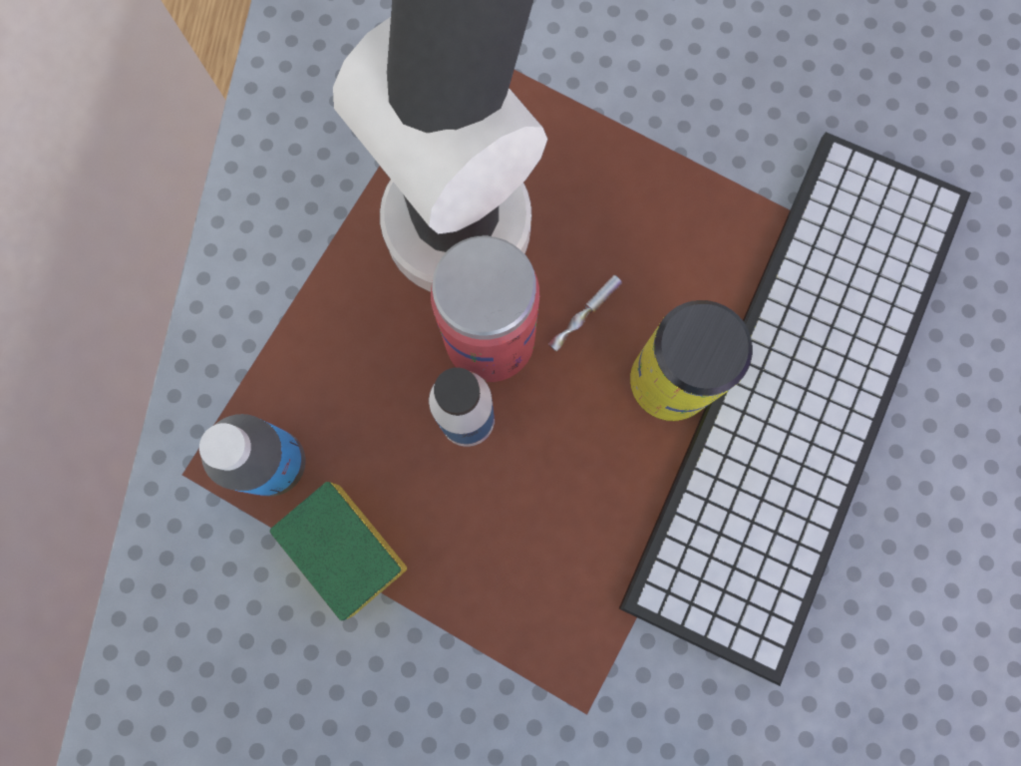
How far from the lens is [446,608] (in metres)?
0.628

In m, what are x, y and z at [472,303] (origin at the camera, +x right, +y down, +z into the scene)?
(-0.025, -0.051, 0.522)

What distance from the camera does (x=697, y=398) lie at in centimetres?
55.2

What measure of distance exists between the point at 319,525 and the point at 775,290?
40.3 cm

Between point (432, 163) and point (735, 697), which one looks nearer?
point (432, 163)

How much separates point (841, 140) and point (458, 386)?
0.408 m

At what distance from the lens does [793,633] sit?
61.1 centimetres

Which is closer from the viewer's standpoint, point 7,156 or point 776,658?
point 776,658

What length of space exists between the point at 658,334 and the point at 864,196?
263 millimetres

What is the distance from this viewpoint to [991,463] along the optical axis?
64.9 centimetres

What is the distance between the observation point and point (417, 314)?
674 mm

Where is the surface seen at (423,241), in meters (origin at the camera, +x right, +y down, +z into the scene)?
(-0.070, -0.113, 0.649)

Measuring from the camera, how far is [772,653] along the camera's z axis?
605 millimetres

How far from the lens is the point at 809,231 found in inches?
26.33

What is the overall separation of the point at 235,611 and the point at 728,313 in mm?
430

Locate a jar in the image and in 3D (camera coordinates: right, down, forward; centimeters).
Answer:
[487,306], at (-1.5, -4.9, 52.2)

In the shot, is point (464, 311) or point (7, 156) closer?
point (464, 311)

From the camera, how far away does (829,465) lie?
635mm
